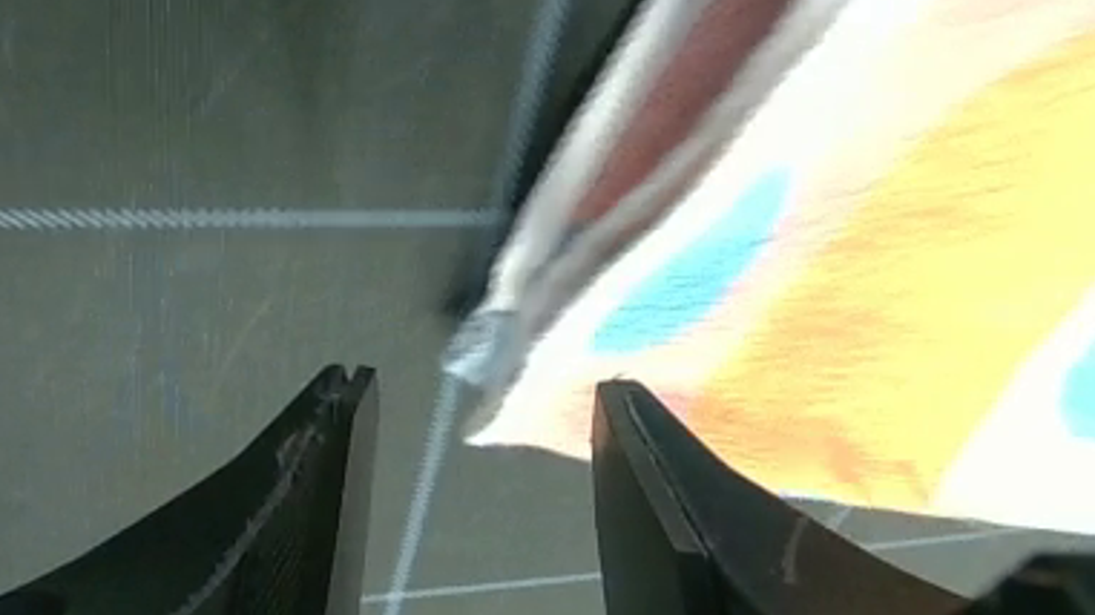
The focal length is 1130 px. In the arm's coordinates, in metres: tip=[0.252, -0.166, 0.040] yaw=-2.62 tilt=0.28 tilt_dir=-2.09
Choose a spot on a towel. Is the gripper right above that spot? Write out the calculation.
Towel: at (984, 182)
Going straight down, the gripper lands at: (430, 240)
Gap right in the picture ≈ 0.080 m
Gap up in the picture ≈ 0.011 m
Picture right, in the arm's axes = (cos(yaw), sin(yaw)) = (cos(-2.62), sin(-2.62)) = (-0.867, -0.498)
Picture up, in the arm's axes = (-sin(yaw), cos(yaw)) = (0.498, -0.867)
Move = gap right × picture right + gap up × picture up = 0.080 × (-0.867, -0.498) + 0.011 × (0.498, -0.867) = (-0.064, -0.049) m
Goal = tip + move = (0.252, -0.166) + (-0.064, -0.049) = (0.188, -0.215) m
Length of the move = √((-0.064)² + (-0.049)²) = 0.081 m
Lined up (within 0.02 m)? 0.081 ≥ 0.02, so no
